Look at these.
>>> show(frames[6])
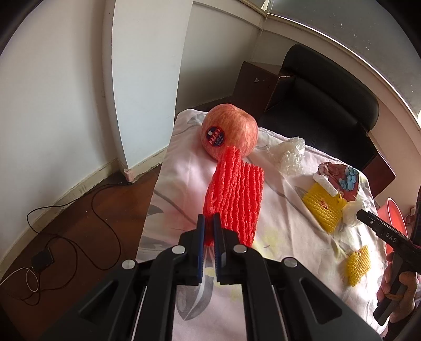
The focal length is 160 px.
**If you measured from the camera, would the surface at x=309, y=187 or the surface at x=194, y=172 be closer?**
the surface at x=194, y=172

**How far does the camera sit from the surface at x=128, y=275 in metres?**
about 0.055 m

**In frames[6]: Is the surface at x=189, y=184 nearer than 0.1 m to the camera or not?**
no

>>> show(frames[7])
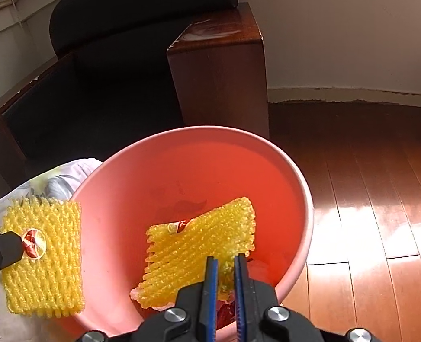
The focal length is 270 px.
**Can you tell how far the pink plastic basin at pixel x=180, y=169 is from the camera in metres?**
about 0.314 m

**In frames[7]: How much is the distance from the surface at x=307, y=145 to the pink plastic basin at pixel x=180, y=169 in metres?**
about 0.832 m

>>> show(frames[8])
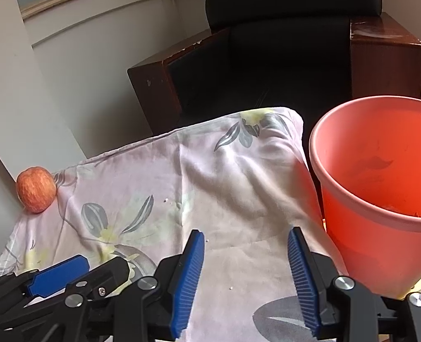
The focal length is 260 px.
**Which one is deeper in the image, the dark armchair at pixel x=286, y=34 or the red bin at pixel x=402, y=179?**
the dark armchair

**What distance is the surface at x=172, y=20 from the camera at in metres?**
about 1.367 m

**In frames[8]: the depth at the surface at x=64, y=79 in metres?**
about 0.937 m

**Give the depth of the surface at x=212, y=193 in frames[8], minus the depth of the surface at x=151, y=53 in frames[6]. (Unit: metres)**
-0.074 m

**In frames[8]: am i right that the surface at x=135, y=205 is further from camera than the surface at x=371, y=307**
yes

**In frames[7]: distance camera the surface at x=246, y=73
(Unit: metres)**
about 0.473 m

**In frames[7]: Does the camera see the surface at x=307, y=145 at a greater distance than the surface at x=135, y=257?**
yes

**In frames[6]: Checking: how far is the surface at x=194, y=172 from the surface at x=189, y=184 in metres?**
about 0.021 m

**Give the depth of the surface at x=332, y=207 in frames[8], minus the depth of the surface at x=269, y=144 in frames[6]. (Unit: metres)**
-0.052 m

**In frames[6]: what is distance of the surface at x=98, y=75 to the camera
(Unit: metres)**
about 0.360 m

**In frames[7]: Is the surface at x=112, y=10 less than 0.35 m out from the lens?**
no

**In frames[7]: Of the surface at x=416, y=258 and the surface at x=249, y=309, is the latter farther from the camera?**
no

